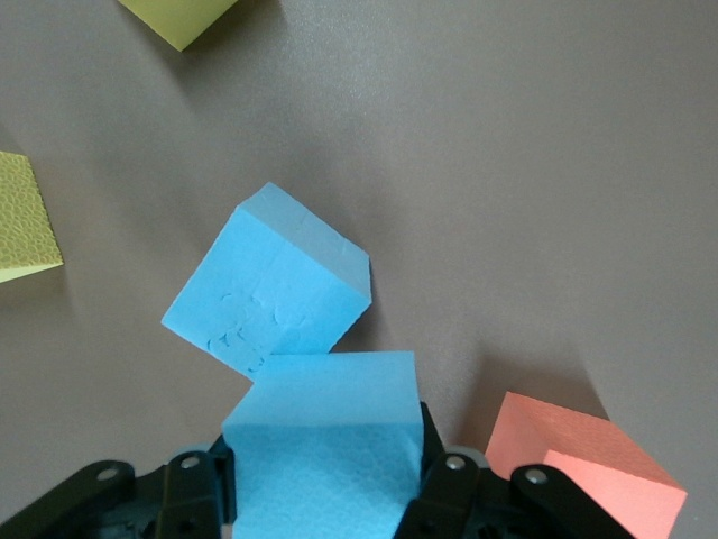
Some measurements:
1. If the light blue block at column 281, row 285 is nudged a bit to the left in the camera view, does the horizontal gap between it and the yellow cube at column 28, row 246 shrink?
yes
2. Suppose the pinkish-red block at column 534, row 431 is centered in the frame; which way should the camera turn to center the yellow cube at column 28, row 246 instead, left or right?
left
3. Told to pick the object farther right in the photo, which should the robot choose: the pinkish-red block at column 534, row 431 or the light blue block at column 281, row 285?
the pinkish-red block
